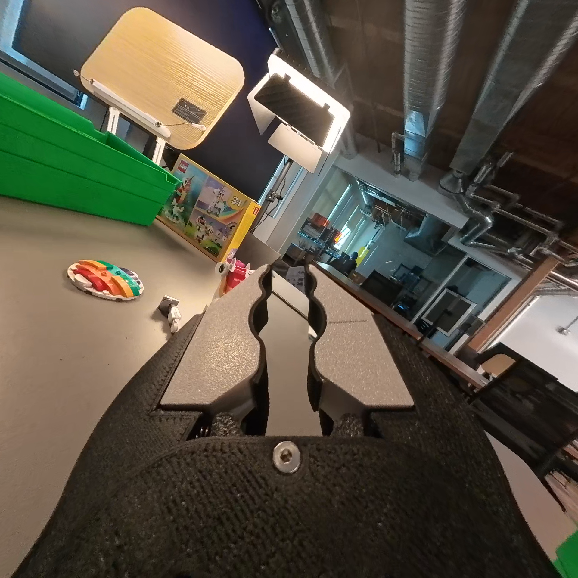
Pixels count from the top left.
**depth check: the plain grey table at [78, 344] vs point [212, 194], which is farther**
Point [212, 194].

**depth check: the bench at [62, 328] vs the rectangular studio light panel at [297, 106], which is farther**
The rectangular studio light panel.

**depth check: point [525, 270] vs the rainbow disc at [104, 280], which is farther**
Point [525, 270].

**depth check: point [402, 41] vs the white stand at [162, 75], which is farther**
Point [402, 41].

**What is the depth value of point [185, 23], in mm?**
About 1236 mm.

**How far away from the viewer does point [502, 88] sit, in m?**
About 2.102 m.

